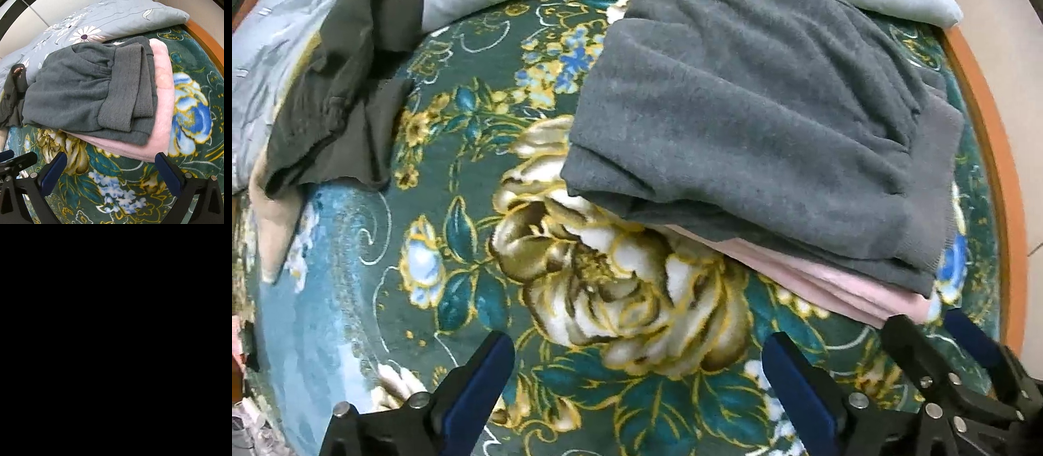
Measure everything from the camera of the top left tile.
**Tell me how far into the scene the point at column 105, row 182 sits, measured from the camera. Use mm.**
About 180 mm

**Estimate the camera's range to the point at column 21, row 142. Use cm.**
About 29.6 cm

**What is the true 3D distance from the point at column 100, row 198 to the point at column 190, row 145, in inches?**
About 8.4 in

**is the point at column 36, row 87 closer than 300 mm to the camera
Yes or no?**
Yes

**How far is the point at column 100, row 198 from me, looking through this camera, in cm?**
About 16.8 cm

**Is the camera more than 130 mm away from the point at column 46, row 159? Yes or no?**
Yes

